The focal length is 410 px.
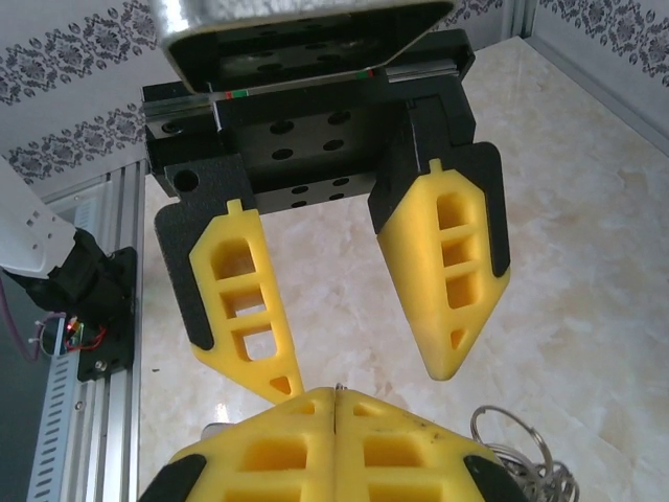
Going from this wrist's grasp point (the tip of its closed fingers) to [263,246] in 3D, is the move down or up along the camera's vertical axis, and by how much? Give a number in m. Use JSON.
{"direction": "up", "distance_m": 0.038}

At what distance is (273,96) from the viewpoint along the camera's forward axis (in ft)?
0.355

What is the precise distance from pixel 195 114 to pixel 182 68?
0.101ft

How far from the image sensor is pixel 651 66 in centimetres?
53.1

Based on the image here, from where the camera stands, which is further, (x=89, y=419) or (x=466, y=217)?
(x=89, y=419)

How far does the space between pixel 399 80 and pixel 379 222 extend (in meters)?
0.057

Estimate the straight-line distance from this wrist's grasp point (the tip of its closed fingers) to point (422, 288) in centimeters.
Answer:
5.1

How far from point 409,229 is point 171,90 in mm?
80

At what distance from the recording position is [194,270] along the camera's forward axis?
105 millimetres

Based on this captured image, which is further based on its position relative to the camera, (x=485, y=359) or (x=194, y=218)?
(x=485, y=359)

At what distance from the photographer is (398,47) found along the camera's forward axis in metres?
0.095

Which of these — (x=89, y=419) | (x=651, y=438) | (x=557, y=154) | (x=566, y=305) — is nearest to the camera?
(x=651, y=438)

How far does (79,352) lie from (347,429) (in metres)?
0.582

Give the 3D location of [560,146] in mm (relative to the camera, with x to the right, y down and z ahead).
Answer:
(306, -147, 553)

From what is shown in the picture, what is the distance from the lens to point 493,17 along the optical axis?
0.732 m

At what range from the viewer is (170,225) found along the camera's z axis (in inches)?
4.07

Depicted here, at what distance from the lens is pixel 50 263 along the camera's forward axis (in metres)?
0.433

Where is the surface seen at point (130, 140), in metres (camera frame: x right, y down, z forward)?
(-0.363, -0.204, 0.725)

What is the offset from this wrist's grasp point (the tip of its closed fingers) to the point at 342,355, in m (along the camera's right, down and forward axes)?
(0.008, 0.075, 0.362)

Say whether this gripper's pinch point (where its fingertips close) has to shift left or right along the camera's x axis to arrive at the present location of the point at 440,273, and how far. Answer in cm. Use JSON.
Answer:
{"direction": "right", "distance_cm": 3.0}

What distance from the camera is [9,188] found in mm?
368

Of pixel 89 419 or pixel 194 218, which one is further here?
pixel 89 419

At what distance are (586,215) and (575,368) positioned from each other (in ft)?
0.631

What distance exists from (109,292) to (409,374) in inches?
15.15

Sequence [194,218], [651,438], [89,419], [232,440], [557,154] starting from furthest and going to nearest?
[557,154]
[89,419]
[651,438]
[194,218]
[232,440]

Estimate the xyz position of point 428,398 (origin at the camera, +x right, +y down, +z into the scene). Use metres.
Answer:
(0.093, 0.143, 0.408)

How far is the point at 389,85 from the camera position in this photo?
114 mm
